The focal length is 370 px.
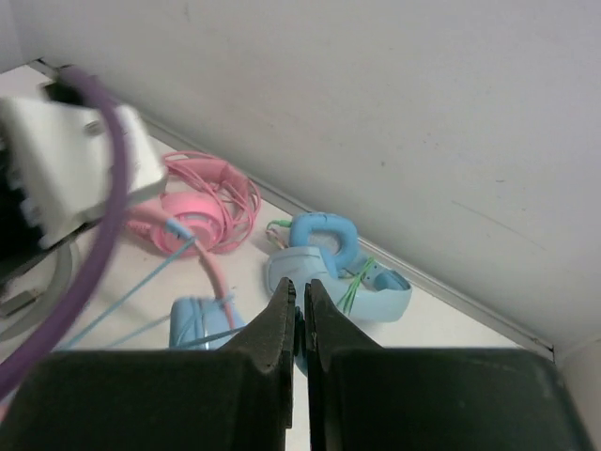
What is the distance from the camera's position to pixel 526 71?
0.47 meters

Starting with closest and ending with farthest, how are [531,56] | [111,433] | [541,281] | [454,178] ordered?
[111,433]
[531,56]
[454,178]
[541,281]

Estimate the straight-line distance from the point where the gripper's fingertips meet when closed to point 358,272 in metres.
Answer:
0.46

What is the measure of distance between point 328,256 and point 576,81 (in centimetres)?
38.1

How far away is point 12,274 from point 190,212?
0.29 meters

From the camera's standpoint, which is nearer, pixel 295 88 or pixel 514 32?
pixel 514 32

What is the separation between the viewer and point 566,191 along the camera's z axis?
1.762 ft

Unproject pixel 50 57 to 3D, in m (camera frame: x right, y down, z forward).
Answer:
(-0.519, -0.346, 0.743)

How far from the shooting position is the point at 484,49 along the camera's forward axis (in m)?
0.47

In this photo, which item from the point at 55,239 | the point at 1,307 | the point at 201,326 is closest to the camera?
the point at 55,239

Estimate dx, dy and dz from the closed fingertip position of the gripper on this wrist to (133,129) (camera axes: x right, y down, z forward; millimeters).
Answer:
(-74, -67, 13)

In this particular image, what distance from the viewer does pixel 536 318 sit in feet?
2.29

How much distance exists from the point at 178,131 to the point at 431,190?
0.49 meters

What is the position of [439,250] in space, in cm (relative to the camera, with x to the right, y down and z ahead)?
(25.0, 4.1, 68.4)

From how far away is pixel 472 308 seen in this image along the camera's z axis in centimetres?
68.7

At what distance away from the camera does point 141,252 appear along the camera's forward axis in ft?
1.73

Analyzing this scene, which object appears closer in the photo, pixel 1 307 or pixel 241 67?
pixel 1 307

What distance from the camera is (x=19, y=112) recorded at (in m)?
0.14

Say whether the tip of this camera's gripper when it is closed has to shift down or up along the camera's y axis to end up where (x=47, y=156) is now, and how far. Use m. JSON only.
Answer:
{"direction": "up", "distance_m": 0.052}

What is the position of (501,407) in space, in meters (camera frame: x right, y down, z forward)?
(0.017, 0.015, 0.031)

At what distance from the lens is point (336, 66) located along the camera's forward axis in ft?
1.80

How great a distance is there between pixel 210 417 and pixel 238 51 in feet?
2.11

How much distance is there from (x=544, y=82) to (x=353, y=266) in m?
0.36

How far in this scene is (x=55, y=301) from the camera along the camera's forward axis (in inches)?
16.18

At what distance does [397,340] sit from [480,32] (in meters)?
0.45

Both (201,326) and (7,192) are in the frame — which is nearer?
(7,192)

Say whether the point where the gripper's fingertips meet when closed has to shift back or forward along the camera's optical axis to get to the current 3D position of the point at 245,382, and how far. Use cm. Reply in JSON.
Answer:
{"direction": "back", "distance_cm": 11.1}
